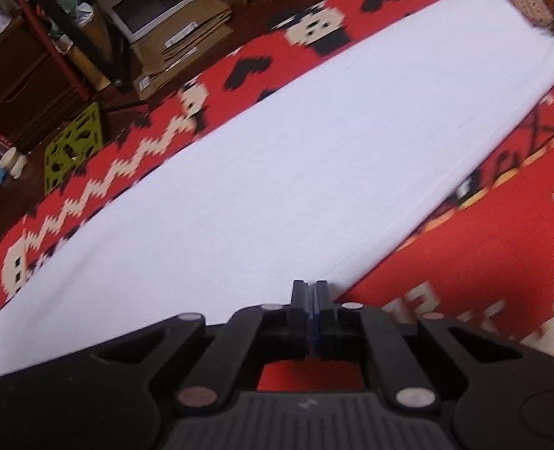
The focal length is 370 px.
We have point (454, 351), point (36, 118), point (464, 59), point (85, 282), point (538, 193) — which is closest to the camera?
point (454, 351)

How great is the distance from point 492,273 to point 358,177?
0.283 feet

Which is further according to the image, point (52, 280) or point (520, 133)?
point (52, 280)

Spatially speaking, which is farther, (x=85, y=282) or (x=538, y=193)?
(x=85, y=282)

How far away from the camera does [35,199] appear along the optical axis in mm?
1231

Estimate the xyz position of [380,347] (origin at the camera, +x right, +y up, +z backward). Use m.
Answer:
(0.022, -0.027, -0.075)

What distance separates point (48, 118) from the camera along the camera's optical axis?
4.272 feet

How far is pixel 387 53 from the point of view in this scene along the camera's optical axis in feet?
0.714

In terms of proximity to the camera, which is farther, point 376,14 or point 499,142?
point 376,14

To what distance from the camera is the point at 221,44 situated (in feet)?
3.651

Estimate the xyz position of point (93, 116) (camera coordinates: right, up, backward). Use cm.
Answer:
(-64.1, 36.0, -113.3)

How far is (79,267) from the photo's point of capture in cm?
24.8

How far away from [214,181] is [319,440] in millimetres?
196

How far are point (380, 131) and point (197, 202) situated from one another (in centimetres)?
11.8

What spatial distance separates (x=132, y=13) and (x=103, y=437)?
162.6 centimetres

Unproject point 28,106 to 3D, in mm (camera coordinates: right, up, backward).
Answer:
(-1036, 457, -1221)

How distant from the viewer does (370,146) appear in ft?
0.649

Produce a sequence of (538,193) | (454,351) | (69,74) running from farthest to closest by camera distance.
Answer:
(69,74), (538,193), (454,351)

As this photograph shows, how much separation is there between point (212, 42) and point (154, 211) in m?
1.077

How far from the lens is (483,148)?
17.5cm

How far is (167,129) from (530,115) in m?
0.262

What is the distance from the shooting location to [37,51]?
1048 mm

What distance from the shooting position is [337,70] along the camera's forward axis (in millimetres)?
227
